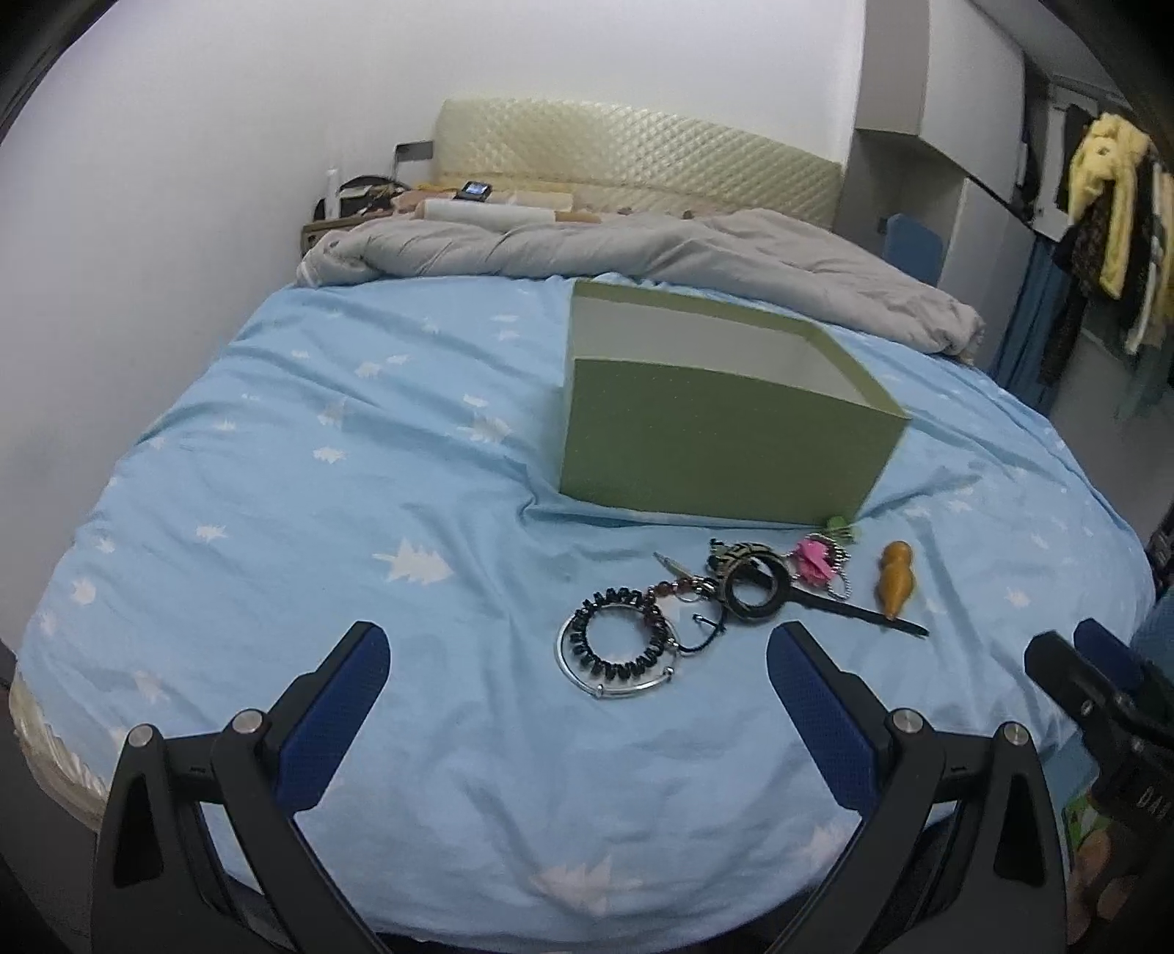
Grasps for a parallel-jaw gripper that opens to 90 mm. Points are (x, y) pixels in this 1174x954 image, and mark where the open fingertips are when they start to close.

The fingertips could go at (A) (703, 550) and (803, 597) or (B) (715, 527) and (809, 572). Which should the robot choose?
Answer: A

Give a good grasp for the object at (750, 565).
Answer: [[701, 561], [795, 618]]

